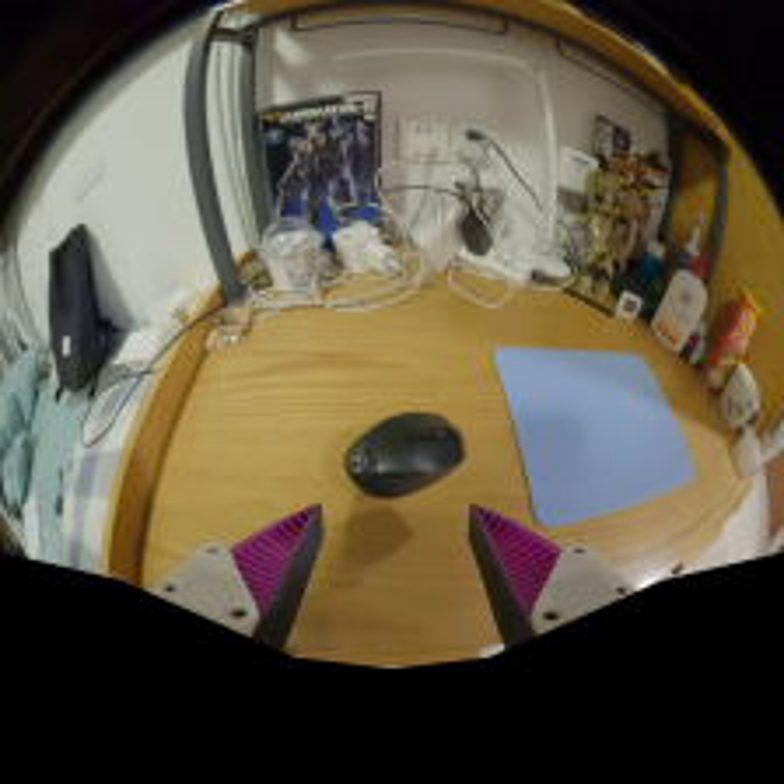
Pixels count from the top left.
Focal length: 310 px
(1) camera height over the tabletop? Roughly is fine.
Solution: It's 25 centimeters up.
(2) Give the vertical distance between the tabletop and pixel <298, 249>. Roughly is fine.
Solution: Its height is 8 centimeters.
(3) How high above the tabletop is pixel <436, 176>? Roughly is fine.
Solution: It's 13 centimeters up.
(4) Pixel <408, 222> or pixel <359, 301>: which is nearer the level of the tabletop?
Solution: Pixel <359, 301> is lower.
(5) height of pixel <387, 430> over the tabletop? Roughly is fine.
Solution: Its height is 3 centimeters.
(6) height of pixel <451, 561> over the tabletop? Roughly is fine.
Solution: It's 0 centimeters up.
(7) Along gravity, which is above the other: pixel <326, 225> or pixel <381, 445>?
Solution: Pixel <326, 225> is higher.
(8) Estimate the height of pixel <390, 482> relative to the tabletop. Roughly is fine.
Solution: It's 3 centimeters up.
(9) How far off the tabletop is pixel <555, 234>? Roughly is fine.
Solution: Its height is 6 centimeters.
